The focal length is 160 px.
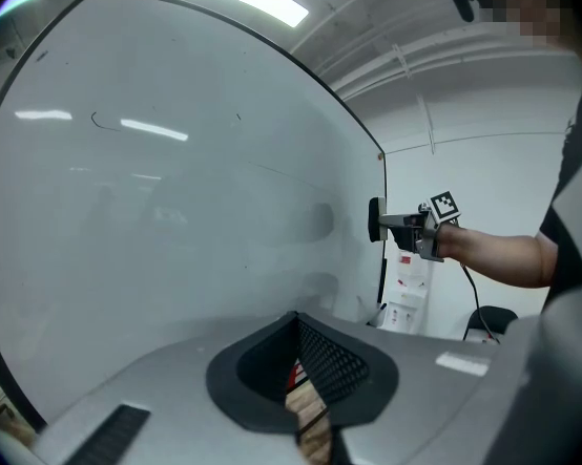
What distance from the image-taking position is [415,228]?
1.016 feet

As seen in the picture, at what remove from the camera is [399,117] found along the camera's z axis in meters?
1.312

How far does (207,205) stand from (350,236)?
1.371 ft

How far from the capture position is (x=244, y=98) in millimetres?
229

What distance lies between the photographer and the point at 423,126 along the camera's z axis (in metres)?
1.124

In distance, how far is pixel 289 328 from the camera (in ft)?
0.310

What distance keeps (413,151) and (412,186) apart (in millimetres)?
366

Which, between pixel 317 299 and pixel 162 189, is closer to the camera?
pixel 162 189

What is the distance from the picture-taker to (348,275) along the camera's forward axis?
49.2cm

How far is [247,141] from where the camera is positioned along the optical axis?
0.243 metres

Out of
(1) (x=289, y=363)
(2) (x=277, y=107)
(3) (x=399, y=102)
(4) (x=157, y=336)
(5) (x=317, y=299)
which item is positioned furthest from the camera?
(3) (x=399, y=102)

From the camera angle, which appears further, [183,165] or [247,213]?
[247,213]

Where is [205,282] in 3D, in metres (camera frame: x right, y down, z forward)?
(-0.124, 0.073, 0.208)

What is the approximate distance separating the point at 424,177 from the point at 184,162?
1.712 metres

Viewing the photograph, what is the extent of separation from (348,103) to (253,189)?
256.7cm

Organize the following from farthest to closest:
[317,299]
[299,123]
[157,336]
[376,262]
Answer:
[376,262]
[317,299]
[299,123]
[157,336]

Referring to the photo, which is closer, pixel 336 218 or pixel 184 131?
pixel 184 131

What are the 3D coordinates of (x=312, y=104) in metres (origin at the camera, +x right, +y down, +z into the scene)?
(0.056, -0.337, 0.350)

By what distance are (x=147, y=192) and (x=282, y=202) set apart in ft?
0.706

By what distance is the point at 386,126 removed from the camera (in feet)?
4.745

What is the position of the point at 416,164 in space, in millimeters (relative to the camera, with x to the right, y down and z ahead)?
(1183, -649, 1208)

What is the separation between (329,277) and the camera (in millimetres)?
416

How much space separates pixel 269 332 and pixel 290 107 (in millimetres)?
402
